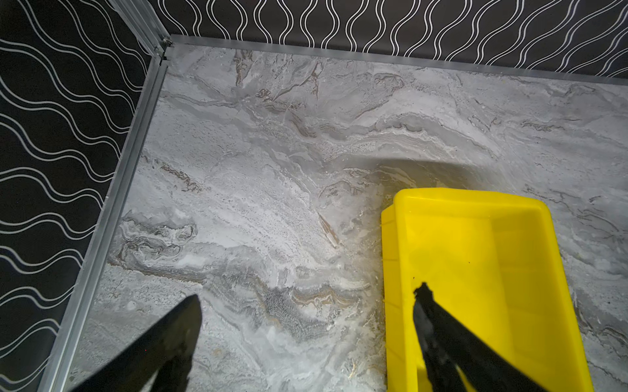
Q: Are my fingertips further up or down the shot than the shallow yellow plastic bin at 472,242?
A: down
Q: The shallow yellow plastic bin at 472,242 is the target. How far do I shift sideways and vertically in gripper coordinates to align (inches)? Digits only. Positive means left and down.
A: [-9.1, 4.7]
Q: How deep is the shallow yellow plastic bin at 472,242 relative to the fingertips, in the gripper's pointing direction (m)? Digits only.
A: 0.183
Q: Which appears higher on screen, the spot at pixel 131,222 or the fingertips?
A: the spot at pixel 131,222
